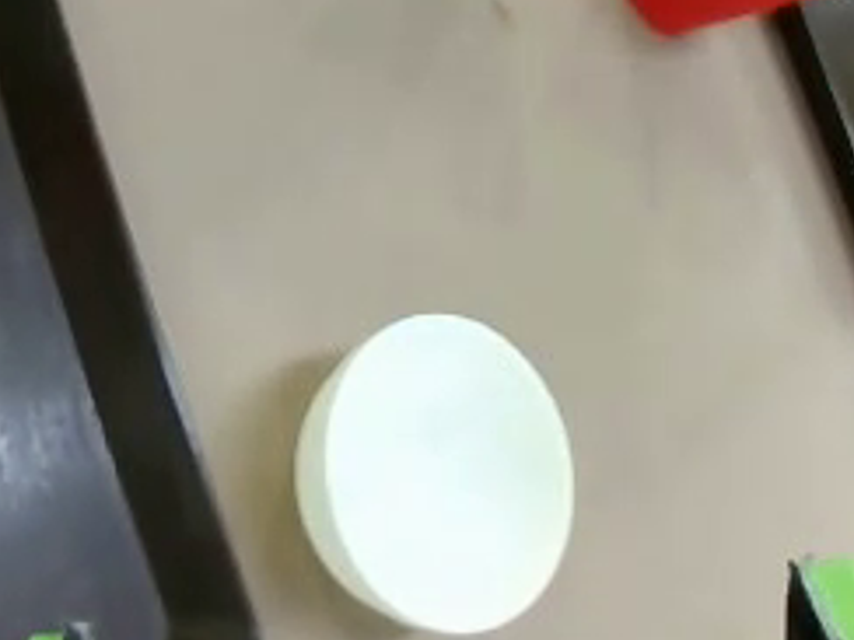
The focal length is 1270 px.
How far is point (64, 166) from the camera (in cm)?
41.2
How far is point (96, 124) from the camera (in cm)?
44.7
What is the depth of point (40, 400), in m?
0.40
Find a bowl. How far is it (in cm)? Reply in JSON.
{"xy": [435, 452], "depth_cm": 43.6}
